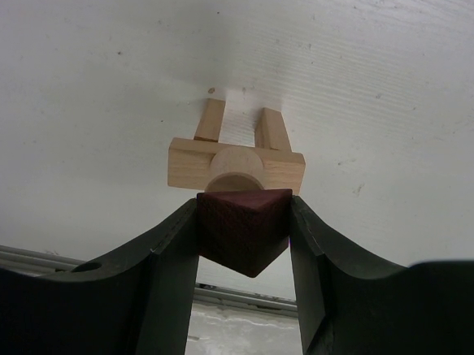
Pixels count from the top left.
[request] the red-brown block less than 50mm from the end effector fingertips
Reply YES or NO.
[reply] YES
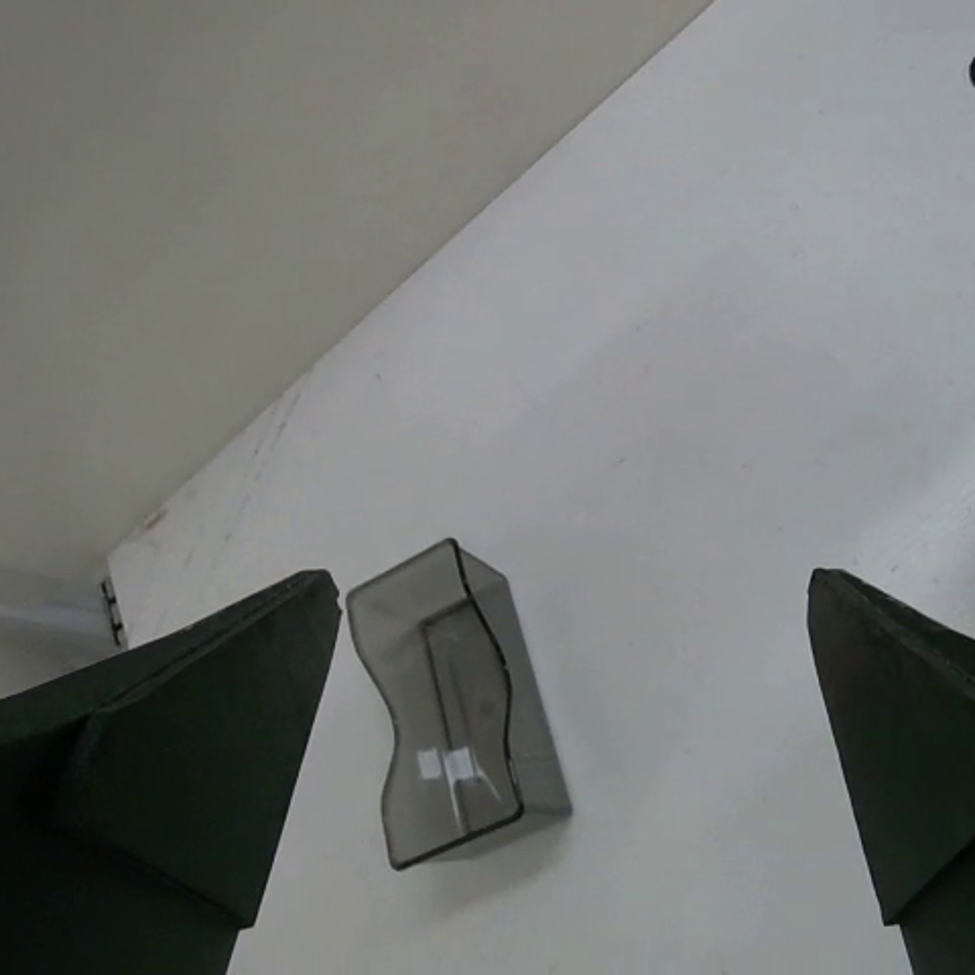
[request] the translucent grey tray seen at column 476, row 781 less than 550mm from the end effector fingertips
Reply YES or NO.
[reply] YES
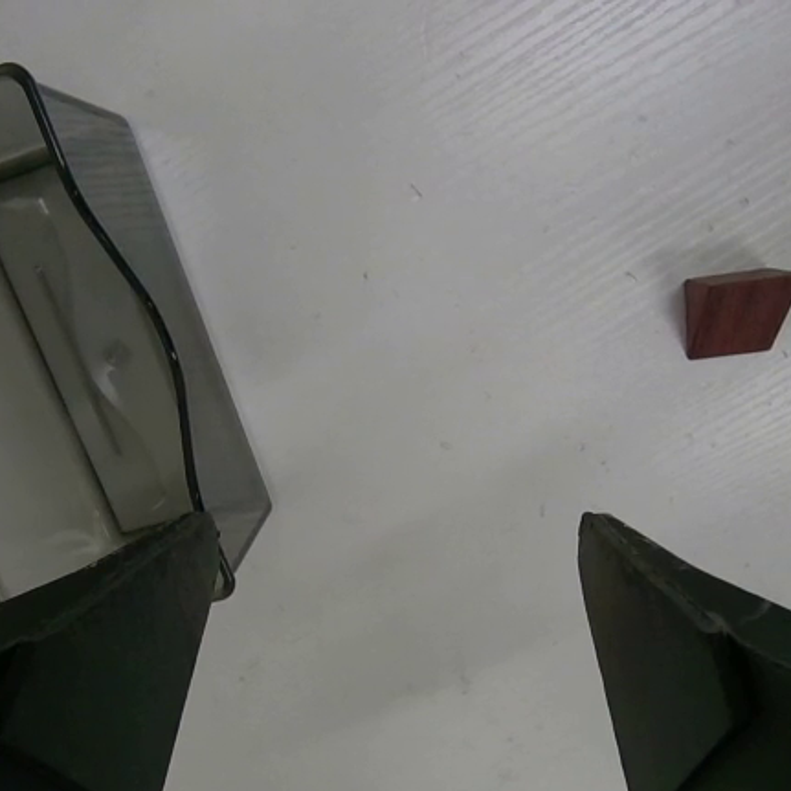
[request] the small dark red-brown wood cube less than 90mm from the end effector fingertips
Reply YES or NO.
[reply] NO
